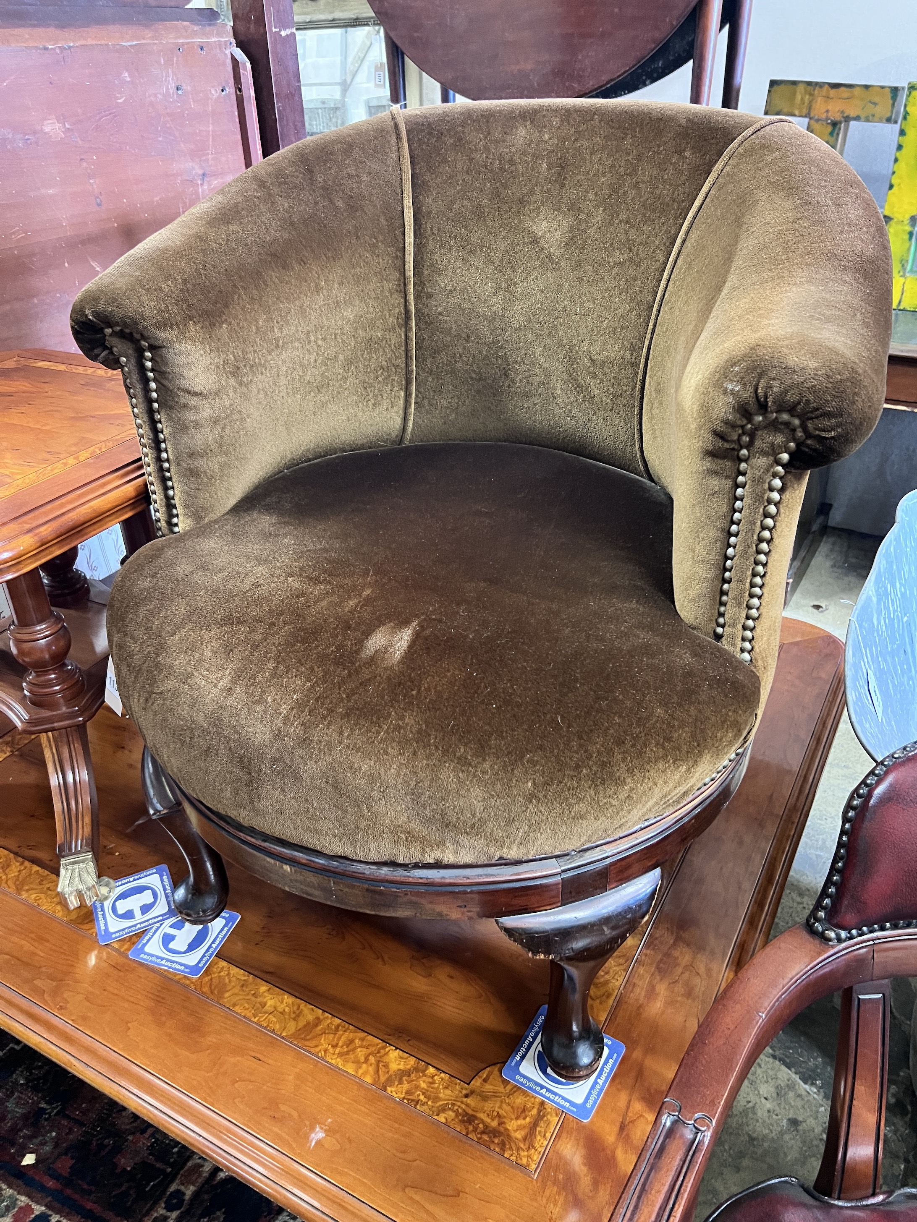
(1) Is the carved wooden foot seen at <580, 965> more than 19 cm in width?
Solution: no
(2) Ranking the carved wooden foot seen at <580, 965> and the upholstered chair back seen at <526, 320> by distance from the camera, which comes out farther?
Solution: the upholstered chair back
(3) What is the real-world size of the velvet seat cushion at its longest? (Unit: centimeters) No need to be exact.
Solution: 51 cm
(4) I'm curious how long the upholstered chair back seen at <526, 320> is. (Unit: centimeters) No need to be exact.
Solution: 80 cm
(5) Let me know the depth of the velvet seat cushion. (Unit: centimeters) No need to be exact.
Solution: 95 cm
